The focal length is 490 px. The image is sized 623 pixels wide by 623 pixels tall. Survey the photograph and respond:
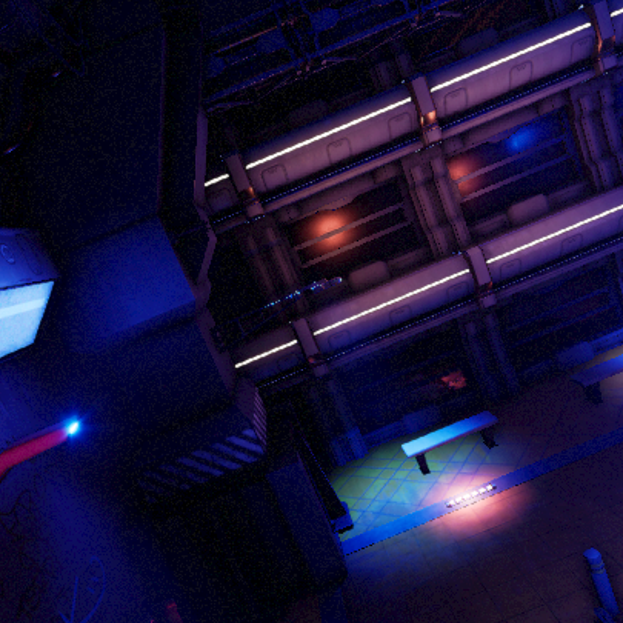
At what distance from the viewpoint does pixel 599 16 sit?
506 inches

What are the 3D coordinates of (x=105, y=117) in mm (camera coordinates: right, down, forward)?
(-3799, -3539, 9032)

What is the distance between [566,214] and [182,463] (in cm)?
1184

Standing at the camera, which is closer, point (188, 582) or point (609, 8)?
point (188, 582)

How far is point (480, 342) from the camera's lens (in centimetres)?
1489

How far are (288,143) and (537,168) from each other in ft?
24.2

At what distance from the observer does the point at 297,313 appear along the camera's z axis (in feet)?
45.9

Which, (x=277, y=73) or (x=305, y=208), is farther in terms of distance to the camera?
(x=305, y=208)

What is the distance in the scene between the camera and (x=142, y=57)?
8.95 meters

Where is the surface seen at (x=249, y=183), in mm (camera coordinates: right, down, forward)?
(-1596, -3235, 12635)

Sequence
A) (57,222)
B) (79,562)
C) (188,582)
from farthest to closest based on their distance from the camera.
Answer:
(188,582) > (57,222) > (79,562)

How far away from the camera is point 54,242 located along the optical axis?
9.25 metres

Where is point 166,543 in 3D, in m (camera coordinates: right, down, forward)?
(-2.99, 4.79, 9.89)

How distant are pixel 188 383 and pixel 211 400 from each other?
61 cm

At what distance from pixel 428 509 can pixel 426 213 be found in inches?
310

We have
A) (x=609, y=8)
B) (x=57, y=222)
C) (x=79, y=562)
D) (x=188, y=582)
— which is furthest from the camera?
(x=609, y=8)

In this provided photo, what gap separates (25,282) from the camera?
785cm

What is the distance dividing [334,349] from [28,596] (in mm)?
9013

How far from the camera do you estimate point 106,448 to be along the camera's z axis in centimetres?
1055

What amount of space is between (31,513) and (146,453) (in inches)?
114

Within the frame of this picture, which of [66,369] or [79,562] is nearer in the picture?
[79,562]

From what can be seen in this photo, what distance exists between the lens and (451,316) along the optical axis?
14.0m

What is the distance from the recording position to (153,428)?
1032 centimetres
